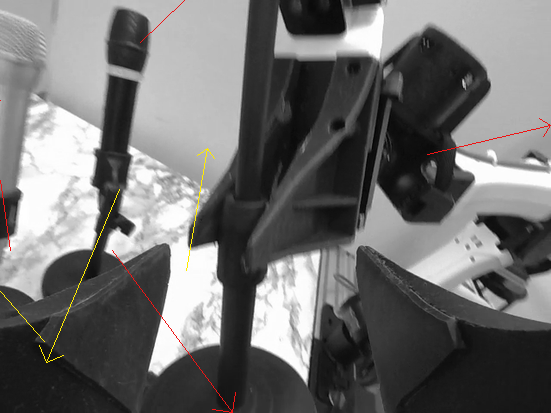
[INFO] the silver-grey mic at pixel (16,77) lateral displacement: 21.4 cm left.
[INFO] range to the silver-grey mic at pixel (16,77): 28.1 cm.
